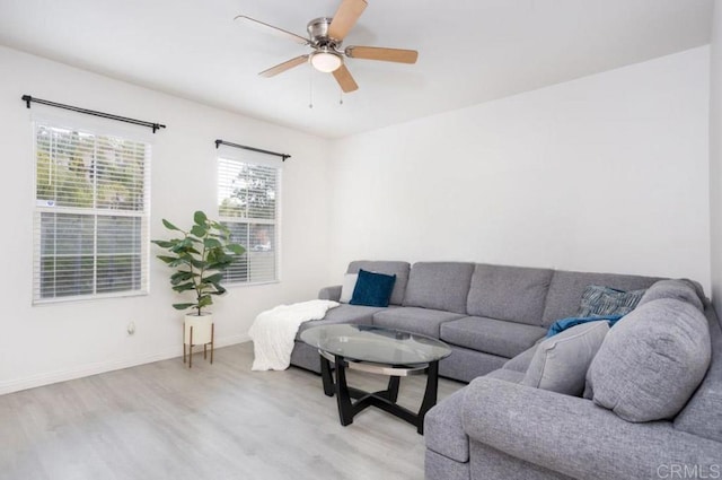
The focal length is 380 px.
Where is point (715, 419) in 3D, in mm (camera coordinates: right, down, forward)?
(938, 474, 1007)

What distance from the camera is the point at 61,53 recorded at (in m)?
3.02

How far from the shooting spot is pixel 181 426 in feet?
7.96

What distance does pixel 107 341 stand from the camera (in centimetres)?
345

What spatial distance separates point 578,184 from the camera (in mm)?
3443

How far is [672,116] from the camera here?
9.77ft

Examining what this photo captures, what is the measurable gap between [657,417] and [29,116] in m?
4.26

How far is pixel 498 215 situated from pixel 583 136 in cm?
104

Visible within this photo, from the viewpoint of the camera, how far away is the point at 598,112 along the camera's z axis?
3322 millimetres

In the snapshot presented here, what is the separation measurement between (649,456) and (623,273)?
2.66 metres

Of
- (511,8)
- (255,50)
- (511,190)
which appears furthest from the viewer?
(511,190)

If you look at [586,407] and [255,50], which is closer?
[586,407]

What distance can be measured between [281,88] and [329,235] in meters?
2.40

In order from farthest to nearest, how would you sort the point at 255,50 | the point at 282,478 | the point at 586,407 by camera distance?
the point at 255,50 > the point at 282,478 > the point at 586,407

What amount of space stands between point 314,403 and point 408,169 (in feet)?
9.73

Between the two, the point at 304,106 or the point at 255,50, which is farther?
the point at 304,106

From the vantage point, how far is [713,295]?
8.58 feet

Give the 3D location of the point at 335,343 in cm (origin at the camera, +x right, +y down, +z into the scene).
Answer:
(-18, 72, 263)

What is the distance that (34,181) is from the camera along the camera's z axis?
3.07 meters

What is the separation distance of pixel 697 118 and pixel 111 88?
4896 mm

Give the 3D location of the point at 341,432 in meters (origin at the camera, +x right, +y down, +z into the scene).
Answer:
(-0.12, 1.19, 2.37)

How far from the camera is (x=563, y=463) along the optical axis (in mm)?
1109

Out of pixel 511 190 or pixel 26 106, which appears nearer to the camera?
pixel 26 106
